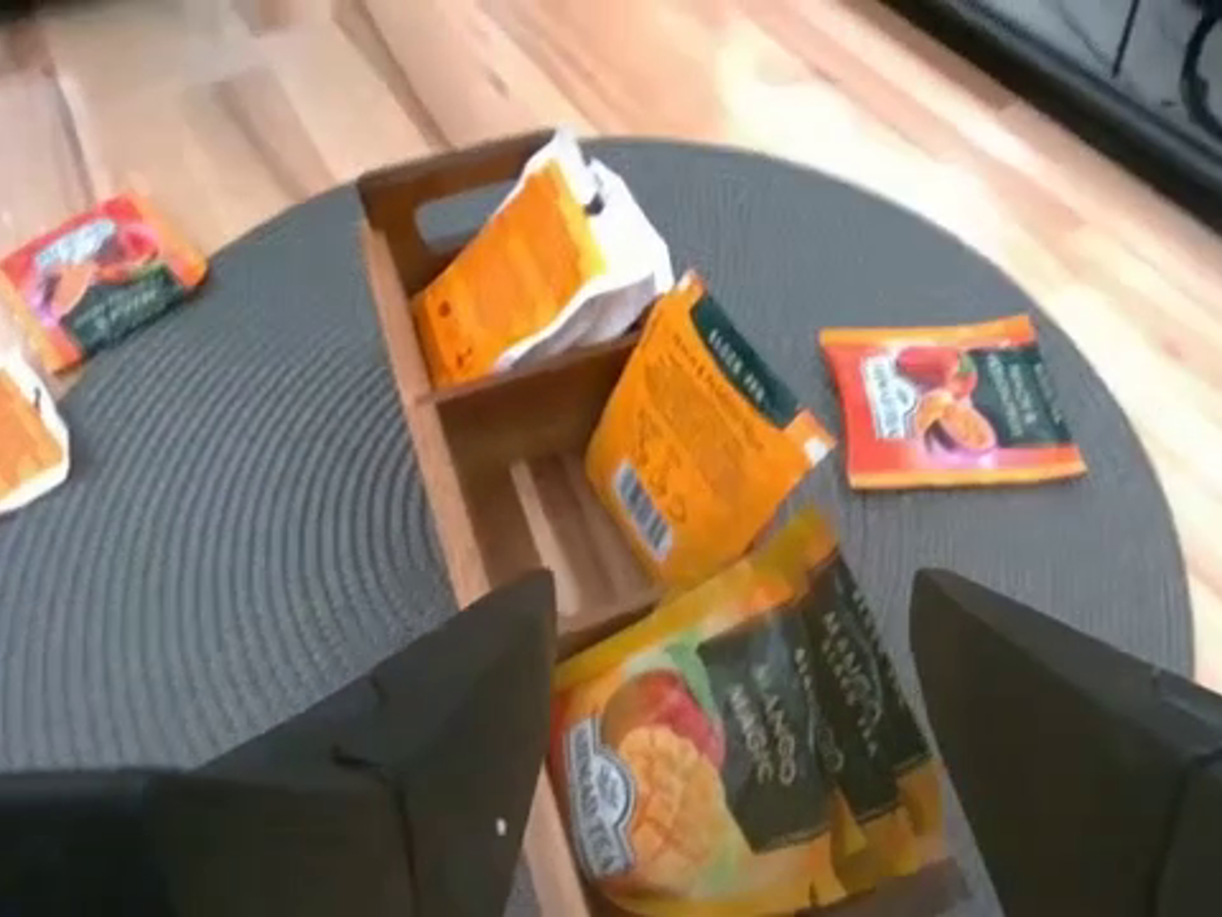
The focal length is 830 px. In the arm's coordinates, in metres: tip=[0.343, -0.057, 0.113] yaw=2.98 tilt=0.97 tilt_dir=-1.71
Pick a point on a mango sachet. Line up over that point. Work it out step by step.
Mango sachet: at (737, 714)
Spot straight below the gripper: (731, 741)
Gap right in the picture ≈ 0.001 m
Gap up in the picture ≈ 0.005 m
Picture right, in the arm's axes = (cos(yaw), sin(yaw)) = (cos(2.98), sin(2.98)) = (-0.987, 0.161)
Picture up, in the arm's axes = (-sin(yaw), cos(yaw)) = (-0.161, -0.987)
Move = gap right * picture right + gap up * picture up = 0.001 * (-0.987, 0.161) + 0.005 * (-0.161, -0.987) = (-0.002, -0.005) m
Target = tip + move = (0.343, -0.057) + (-0.002, -0.005) = (0.341, -0.062) m
Distance to move = sqrt((-0.002)^2 + (-0.005)^2) = 0.005 m
Lined up before moving (within 0.02 m)? 0.005 < 0.02, so yes
